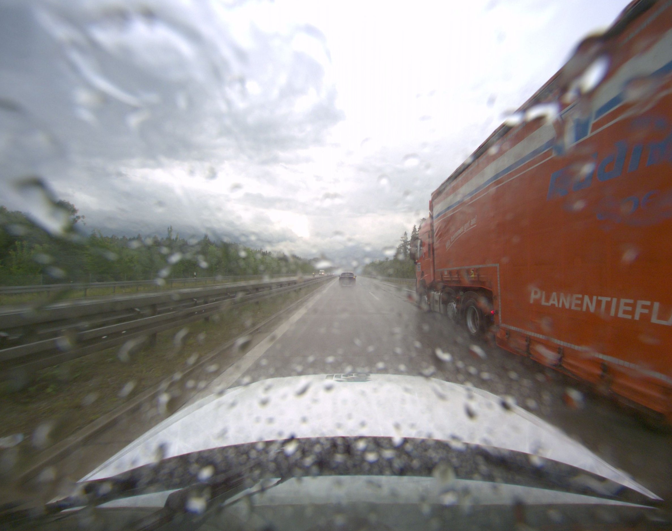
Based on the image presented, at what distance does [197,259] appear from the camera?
35.2 m

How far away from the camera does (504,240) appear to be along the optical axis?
15.2 feet

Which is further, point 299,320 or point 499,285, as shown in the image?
point 299,320

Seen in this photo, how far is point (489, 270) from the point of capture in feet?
17.0

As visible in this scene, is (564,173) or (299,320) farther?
(299,320)

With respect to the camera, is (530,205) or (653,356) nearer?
(653,356)

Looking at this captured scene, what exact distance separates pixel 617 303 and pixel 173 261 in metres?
34.1

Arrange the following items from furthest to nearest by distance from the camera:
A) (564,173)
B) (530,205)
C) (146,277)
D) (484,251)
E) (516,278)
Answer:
1. (146,277)
2. (484,251)
3. (516,278)
4. (530,205)
5. (564,173)

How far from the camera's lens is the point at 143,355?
15.9 feet

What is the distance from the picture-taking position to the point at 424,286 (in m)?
9.97

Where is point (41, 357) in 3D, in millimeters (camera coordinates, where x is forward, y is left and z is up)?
(3158, 3281, -1019)

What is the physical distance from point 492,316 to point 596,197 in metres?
2.87

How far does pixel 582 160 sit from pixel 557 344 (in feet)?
7.47

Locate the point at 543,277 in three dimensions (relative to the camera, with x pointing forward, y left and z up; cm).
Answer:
(376, -294, -17)

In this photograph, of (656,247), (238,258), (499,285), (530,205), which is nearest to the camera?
(656,247)

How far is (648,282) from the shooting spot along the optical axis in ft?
8.14

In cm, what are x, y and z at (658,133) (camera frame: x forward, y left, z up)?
(238, -289, 116)

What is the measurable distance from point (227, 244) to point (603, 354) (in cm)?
4656

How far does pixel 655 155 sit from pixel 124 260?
30.6m

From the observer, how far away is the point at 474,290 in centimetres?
598

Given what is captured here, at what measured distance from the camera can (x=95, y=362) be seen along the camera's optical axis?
424 centimetres

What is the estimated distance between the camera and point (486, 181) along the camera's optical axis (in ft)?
17.3

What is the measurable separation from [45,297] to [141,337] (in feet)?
55.9
